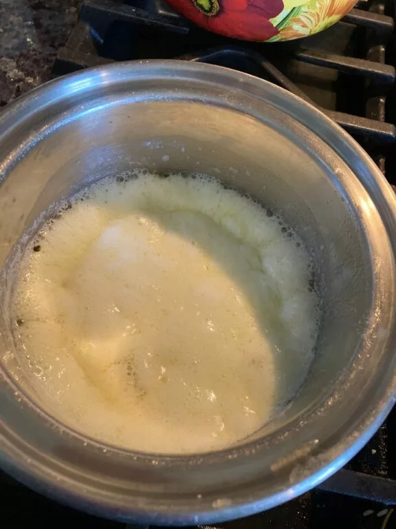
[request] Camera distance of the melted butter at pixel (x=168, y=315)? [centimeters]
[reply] 38.9 centimeters.
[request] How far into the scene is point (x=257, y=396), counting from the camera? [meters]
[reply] I'd say 0.368 meters.
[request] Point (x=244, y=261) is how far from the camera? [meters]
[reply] About 0.411 meters.
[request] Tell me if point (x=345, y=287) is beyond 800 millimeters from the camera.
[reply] No.
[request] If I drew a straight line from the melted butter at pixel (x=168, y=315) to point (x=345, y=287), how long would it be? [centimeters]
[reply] About 8.9 centimeters apart.
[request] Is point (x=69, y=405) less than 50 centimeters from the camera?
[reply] Yes.
